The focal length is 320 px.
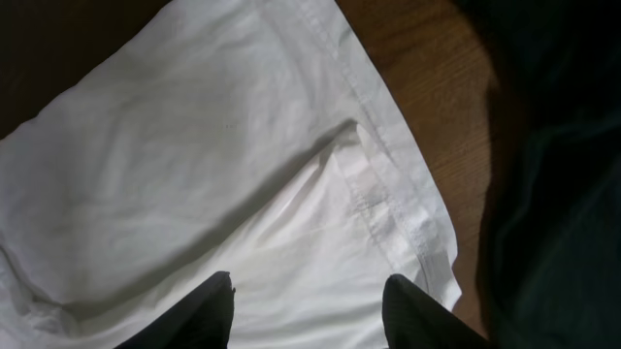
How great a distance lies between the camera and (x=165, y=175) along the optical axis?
0.24 metres

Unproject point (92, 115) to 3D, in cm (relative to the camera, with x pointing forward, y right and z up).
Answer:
(24.3, -16.8, 4.5)

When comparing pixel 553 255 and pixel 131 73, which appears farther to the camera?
pixel 131 73

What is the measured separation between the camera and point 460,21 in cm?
18.6

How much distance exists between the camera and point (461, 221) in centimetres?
21.4

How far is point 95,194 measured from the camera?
0.813 ft

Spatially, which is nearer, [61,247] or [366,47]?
[366,47]

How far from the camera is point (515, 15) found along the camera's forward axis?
177 millimetres

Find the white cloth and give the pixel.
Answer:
[194,166]

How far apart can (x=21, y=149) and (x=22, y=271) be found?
0.10 metres

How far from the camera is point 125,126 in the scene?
24.1 cm

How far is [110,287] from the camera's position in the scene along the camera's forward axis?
257 millimetres

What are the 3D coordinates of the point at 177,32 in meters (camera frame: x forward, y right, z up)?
(0.226, -0.095, 0.102)

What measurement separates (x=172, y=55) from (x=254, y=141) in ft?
0.29

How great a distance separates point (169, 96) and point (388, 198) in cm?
18.0

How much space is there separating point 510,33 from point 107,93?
0.924 ft

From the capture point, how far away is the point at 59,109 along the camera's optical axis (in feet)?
0.80

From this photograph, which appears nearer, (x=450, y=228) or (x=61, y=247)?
(x=450, y=228)
